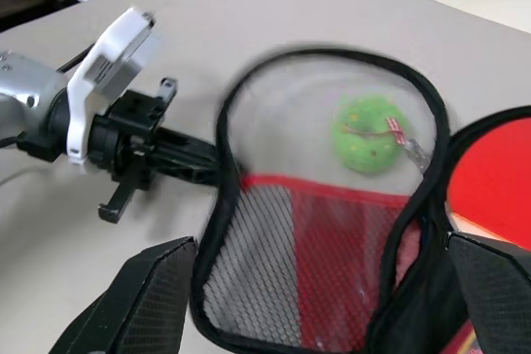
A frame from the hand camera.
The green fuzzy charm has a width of 57 millimetres.
